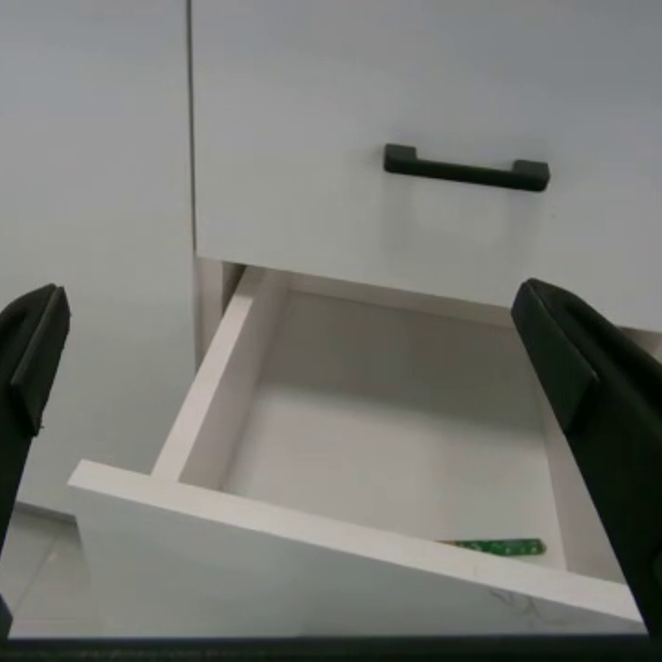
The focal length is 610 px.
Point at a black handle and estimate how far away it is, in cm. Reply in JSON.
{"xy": [466, 170], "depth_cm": 37.5}
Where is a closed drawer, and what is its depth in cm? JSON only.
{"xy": [401, 111], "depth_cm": 38.2}
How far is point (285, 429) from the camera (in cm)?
57.5
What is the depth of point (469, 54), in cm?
35.4
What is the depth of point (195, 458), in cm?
41.5
